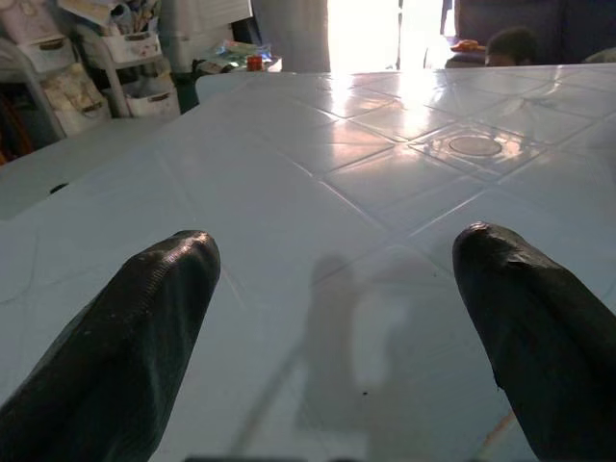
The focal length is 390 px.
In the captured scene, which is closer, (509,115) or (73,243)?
(73,243)

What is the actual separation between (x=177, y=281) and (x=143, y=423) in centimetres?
2.6

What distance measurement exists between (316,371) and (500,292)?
11.1 cm

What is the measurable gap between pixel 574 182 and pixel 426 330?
0.684 ft

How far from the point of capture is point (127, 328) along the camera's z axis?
61 mm

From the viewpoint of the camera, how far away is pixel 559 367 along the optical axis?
6.5cm

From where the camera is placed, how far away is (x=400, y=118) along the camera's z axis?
468 mm

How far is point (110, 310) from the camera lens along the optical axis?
0.06 m

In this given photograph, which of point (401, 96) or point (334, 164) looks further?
point (401, 96)

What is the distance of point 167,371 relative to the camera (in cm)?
7.2

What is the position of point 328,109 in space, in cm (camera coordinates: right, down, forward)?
(2.3, -16.2, 52.6)

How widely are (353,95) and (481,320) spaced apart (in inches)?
21.02

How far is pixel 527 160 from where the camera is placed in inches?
13.53

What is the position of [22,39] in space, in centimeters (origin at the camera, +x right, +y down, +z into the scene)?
(-91.5, -60.1, 123.2)

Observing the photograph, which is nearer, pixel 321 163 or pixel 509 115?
pixel 321 163

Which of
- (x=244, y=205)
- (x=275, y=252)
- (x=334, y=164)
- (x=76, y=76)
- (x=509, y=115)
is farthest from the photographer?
(x=76, y=76)

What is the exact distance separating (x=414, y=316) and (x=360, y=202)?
122mm

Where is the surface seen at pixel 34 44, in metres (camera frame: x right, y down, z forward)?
(-0.893, -0.595, 1.251)

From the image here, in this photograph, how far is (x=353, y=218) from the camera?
277 millimetres

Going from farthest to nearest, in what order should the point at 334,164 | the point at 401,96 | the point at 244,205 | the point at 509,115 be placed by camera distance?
1. the point at 401,96
2. the point at 509,115
3. the point at 334,164
4. the point at 244,205

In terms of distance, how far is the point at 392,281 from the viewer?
8.57 inches

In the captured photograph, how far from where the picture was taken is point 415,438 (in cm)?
14.3

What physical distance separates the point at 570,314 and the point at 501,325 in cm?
1.7
